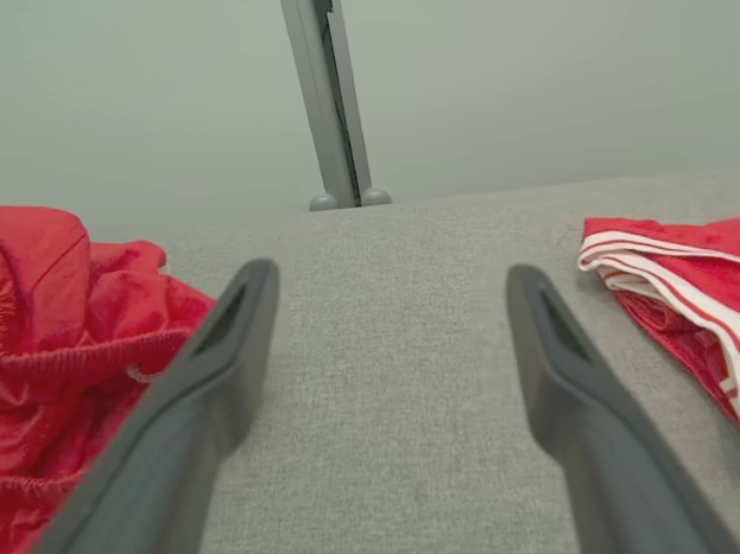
Check which of pixel (x=291, y=159) and pixel (x=579, y=444) is farther from the camera.
pixel (x=291, y=159)
How far back from the lens is pixel (x=561, y=409) (centimetres)?
8.1
Tell me if pixel (x=174, y=201) is nearer to the camera than 30 centimetres. Write 1 for yes and 0 for no.
0
What is the depth value of pixel (x=57, y=110) (centimetres)?
74.1
What's the camera's distance to pixel (x=688, y=415) (centimetres)?
23.9
